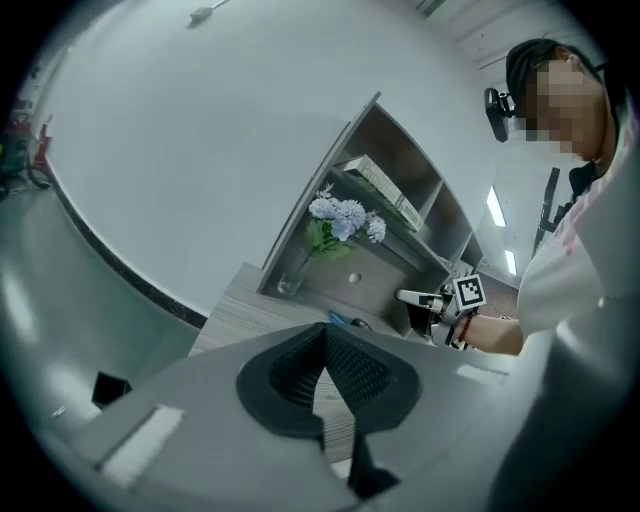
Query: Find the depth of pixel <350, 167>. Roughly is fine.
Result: 277 mm
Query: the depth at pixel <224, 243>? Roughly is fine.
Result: 461 mm
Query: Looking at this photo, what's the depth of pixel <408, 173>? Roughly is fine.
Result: 454 mm
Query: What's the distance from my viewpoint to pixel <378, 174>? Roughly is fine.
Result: 273 mm
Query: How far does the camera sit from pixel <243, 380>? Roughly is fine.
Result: 41 mm
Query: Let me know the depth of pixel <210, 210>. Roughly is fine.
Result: 427 mm
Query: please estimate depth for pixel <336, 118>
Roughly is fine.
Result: 415 mm
